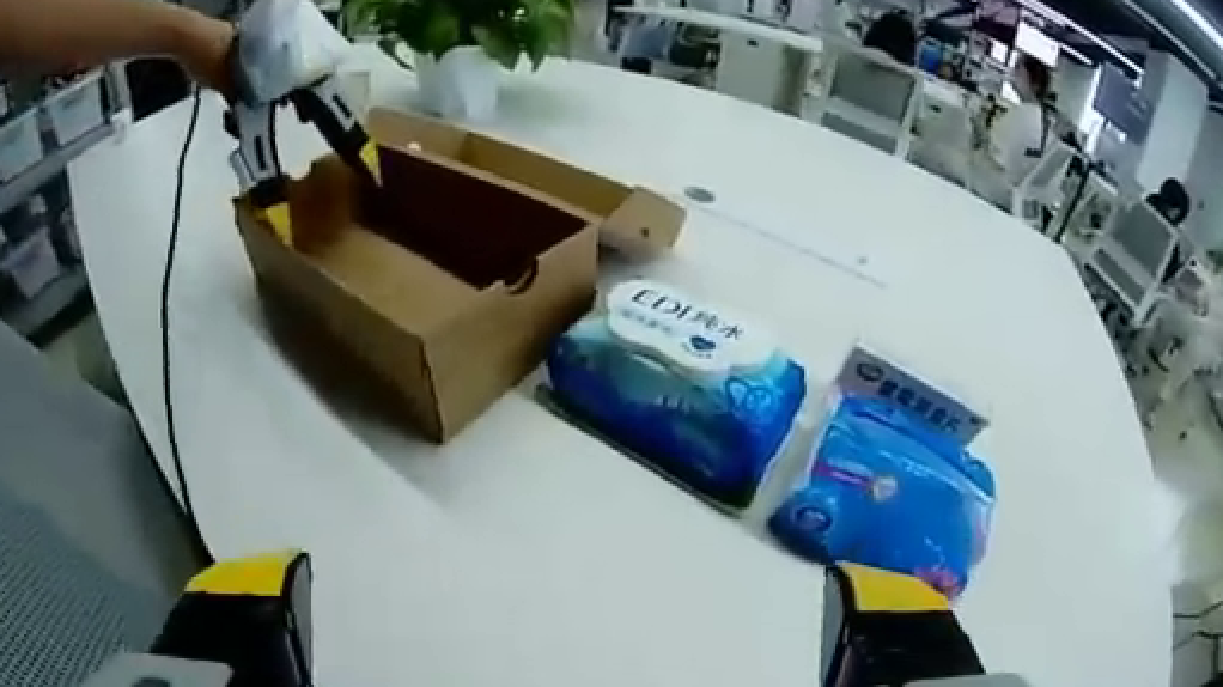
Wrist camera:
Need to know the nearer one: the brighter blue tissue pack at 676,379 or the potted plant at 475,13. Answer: brighter blue tissue pack
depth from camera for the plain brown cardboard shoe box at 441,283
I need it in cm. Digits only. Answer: 42.0
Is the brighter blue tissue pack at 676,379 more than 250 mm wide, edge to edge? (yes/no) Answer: no
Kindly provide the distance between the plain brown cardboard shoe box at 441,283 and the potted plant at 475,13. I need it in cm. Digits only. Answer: 48.6
